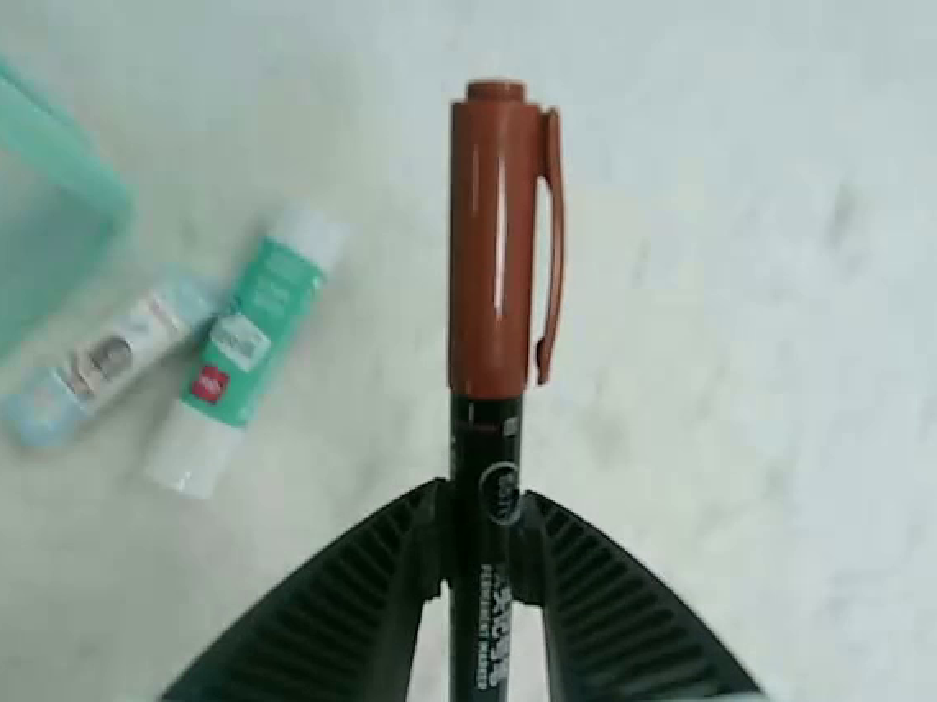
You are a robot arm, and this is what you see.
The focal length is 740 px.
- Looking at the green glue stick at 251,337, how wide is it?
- 0.020 meters
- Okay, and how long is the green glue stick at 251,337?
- 0.085 meters
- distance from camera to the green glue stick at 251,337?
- 0.195 meters
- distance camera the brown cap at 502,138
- 0.103 meters
